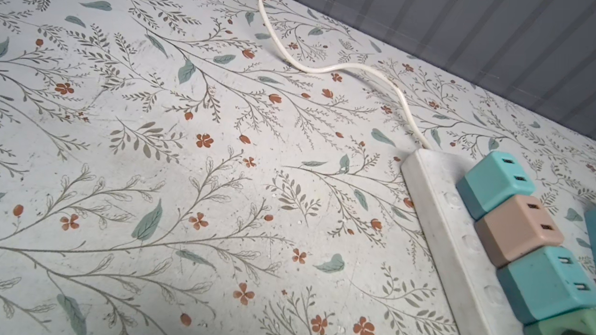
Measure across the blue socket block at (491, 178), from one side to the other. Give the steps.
True size ≈ 3.8 cm
Edges: (481, 160), (503, 201)
Apparent size = √((503 - 481)² + (201 - 160)²) = 47 px
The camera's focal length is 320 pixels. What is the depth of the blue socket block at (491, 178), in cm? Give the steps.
Distance = focal length · true size / apparent size = 320 · 3.8 / 47 = 25.9 cm
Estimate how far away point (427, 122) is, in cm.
42.0
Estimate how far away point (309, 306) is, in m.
0.24
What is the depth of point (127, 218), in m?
0.23
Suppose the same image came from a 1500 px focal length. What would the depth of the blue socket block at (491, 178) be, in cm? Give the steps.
Distance = focal length · true size / apparent size = 1500 · 3.8 / 47 = 121.3 cm
